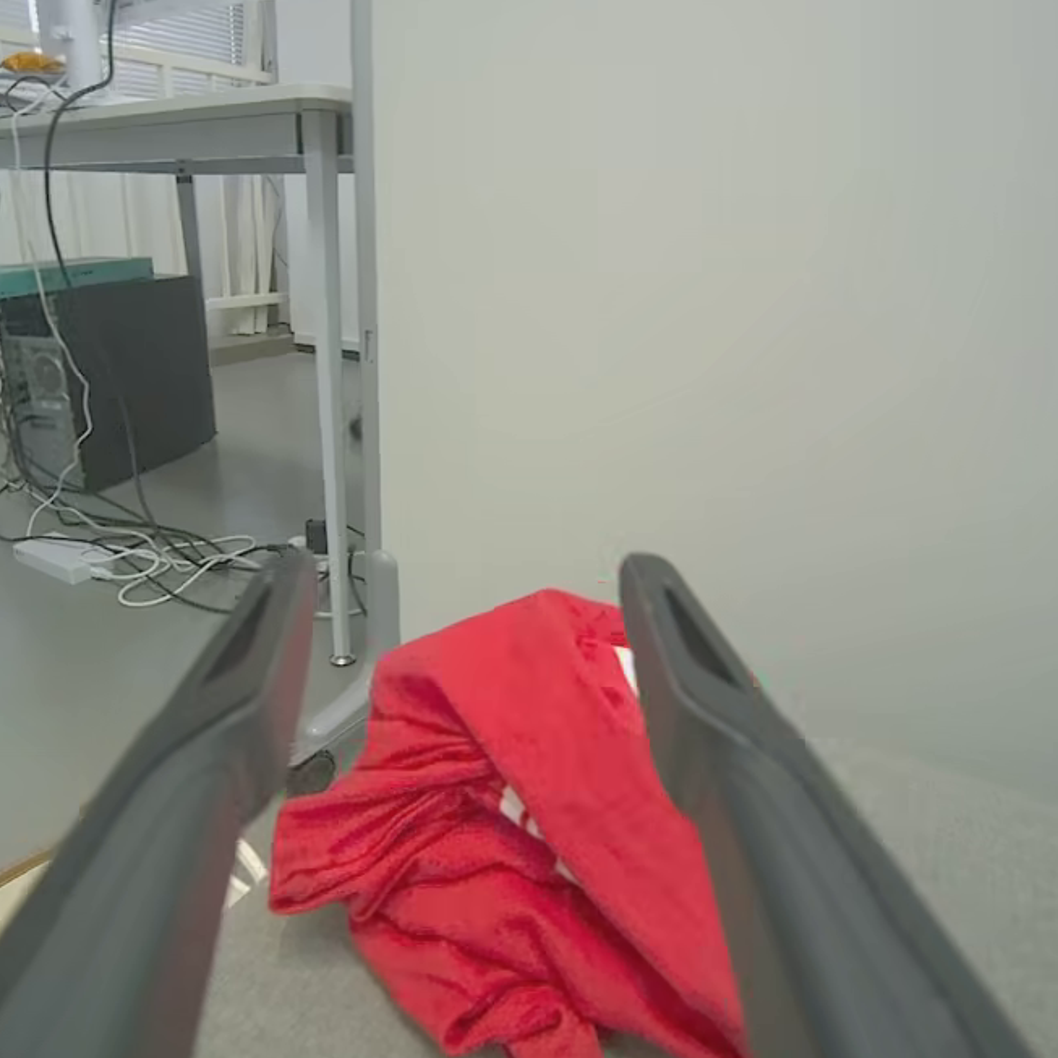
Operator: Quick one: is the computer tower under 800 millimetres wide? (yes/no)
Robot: Yes.
